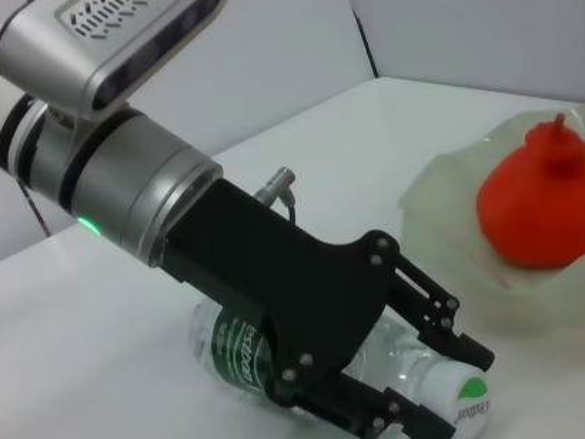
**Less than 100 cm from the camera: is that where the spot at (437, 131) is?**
yes

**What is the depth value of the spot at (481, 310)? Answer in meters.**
Somewhere near 0.486 m.

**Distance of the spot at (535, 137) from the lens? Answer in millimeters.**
Its depth is about 495 mm.

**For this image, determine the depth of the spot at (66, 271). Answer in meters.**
About 0.780 m from the camera.

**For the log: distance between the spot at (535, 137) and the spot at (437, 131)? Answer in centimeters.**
About 27.6 cm, straight-line.

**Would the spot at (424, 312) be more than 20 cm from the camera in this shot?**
yes

